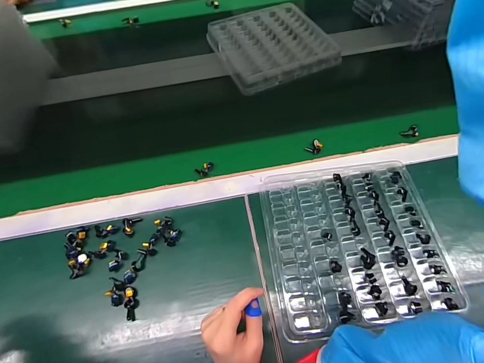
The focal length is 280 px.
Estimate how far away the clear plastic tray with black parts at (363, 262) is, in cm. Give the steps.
Edge pixels: (274, 283), (447, 253)
Real span: about 28.6 cm
Span in the image = sqrt((447 - 274)^2 + (283 - 253)^2) = 176 px
Distance from the camera = focal length * real span / span in the image = 280 * 28.6 / 176 = 45.5 cm
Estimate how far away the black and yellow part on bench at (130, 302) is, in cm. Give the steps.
Edge pixels: (128, 286), (130, 321)
Real span: about 5.3 cm
Span in the image = sqrt((130 - 128)^2 + (321 - 286)^2) = 35 px
Distance from the camera = focal length * real span / span in the image = 280 * 5.3 / 35 = 42.4 cm
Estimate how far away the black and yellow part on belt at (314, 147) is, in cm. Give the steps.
Edge pixels: (318, 139), (306, 151)
Real span: about 3.4 cm
Span in the image = sqrt((318 - 306)^2 + (151 - 139)^2) = 17 px
Distance from the camera = focal length * real span / span in the image = 280 * 3.4 / 17 = 56.0 cm
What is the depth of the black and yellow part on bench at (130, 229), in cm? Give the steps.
Edge pixels: (122, 220), (142, 220)
Real span: about 3.5 cm
Span in the image = 142 - 122 = 20 px
Distance from the camera = focal length * real span / span in the image = 280 * 3.5 / 20 = 49.0 cm
